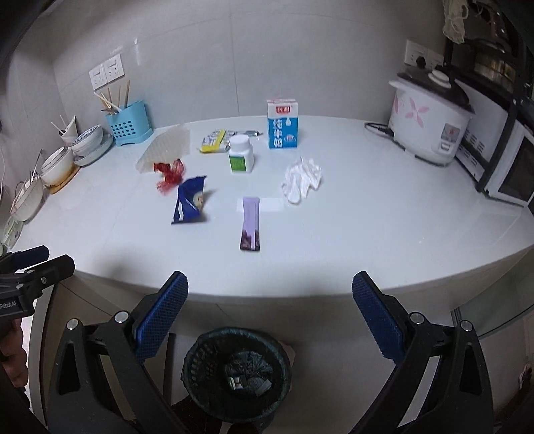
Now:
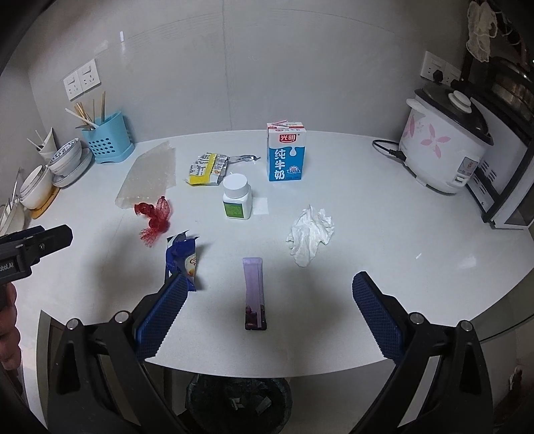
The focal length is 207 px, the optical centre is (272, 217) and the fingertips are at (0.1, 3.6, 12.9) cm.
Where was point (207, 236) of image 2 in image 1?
[214, 185]
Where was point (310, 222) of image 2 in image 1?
[302, 171]
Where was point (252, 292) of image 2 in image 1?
[249, 221]
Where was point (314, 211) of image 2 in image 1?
[304, 161]
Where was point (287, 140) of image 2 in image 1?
[283, 112]
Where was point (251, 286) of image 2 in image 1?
[248, 217]
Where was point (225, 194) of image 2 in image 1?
[231, 150]
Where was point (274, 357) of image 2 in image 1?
[266, 277]
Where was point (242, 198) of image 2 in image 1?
[244, 152]
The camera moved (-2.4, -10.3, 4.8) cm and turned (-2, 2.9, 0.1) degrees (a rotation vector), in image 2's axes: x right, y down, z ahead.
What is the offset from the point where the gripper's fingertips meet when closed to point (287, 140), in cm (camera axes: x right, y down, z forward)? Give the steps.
Same point in image 1: (283, 112)
Lens distortion: too large to triangulate
Depth by eye ≈ 33.2 cm
Right of the camera ≈ 2.6 cm
Down from the camera ≈ -13.1 cm
Offset = (right, down, depth) − fingertips = (2.6, -13.1, 33.2) − (0.1, 3.6, 12.9) = (2.5, -16.7, 20.3) cm
Between the fingers? no
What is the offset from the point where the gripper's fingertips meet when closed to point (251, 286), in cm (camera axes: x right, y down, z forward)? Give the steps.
Same point in image 1: (248, 217)
Lens distortion: small
Without the rotation = (248, 217) rotated by (2, -2.9, -0.1) degrees = (237, 210)
Shift in y = 210 − 286 = -76 px
Pixels from centre = 210 − 217 = -7 px
Depth = (focal length × move down − pixels from centre × move ahead) ÷ shift = (207 × (-10.3) − (-7) × 4.8) ÷ (-76) = (-2132.1 − (-33.6)) ÷ (-76) = -2098.5 ÷ (-76) = 27.6 cm
Right of the camera ≈ -2.9 cm
Down from the camera ≈ 9.6 cm
Offset = (right, down, depth) − fingertips = (-2.9, 9.6, 27.6) − (0.1, 3.6, 12.9) = (-3.0, 6.0, 14.7) cm
Between the fingers? no
